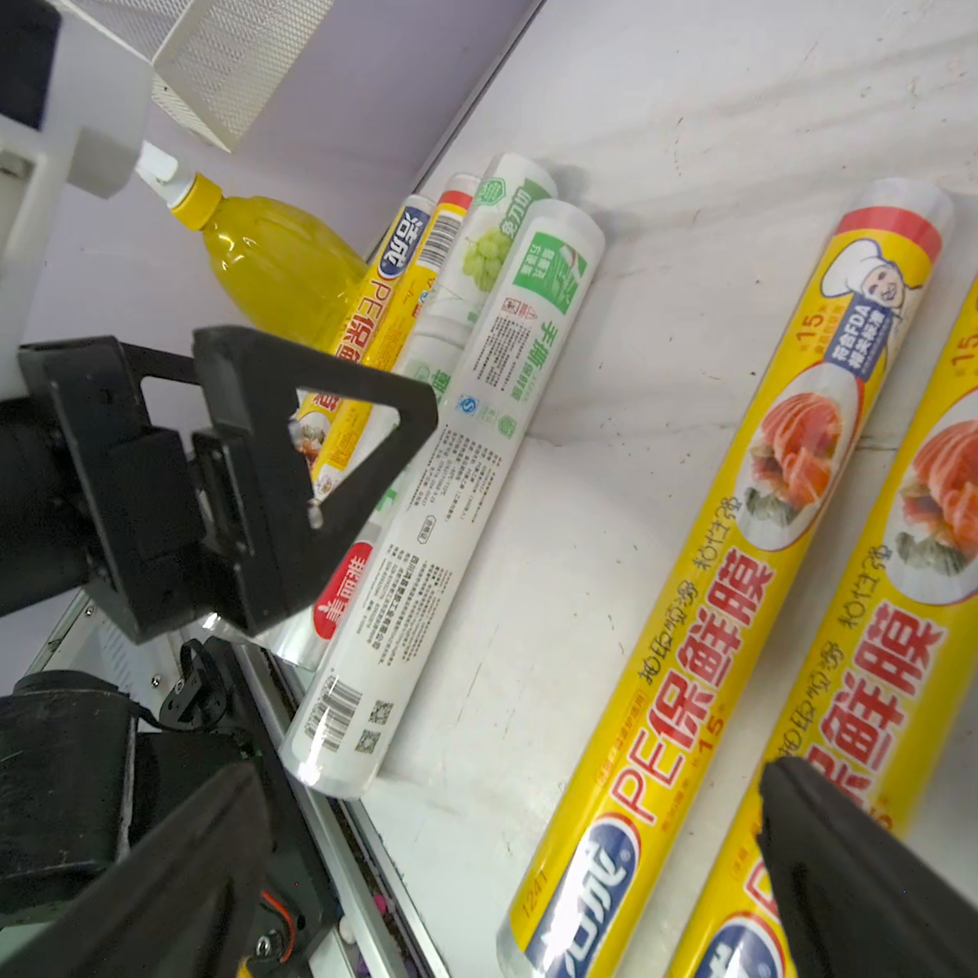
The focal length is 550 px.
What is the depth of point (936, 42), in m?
0.261
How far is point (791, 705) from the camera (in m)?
0.180
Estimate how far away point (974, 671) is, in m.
0.164
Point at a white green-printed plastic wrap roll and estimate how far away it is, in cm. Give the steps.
Location: (350, 711)
Endpoints: (316, 788), (575, 208)
Apparent size = √((575 − 316)² + (788 − 208)²) = 635 px
Physical size ≈ 30.9 cm
Depth = focal length × physical size / apparent size = 550 × 30.9 / 635 = 26.8 cm
